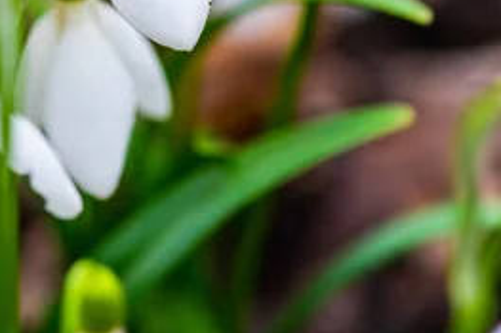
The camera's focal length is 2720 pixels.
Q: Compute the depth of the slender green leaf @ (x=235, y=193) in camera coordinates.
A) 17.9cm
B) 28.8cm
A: B
